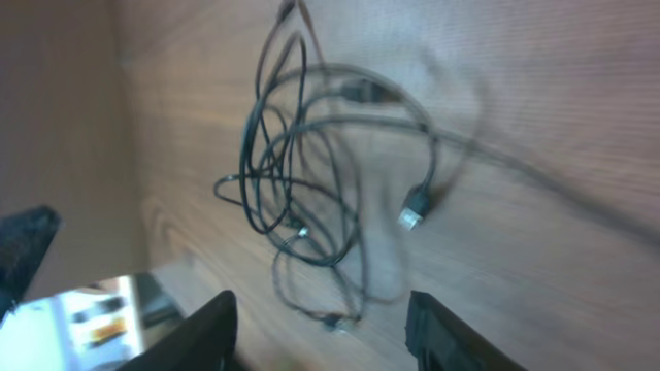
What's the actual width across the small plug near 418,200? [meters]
0.017 m.
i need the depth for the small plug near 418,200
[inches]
8.4 in.
